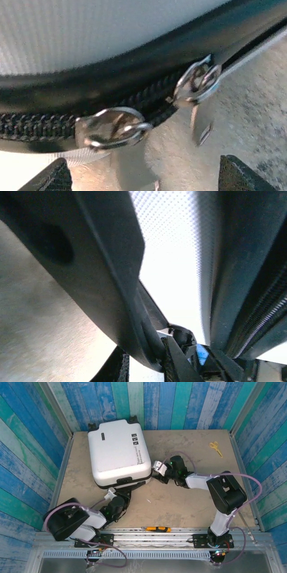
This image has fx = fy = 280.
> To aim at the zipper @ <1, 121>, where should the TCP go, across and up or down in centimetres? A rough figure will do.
left by 4 / up by 3
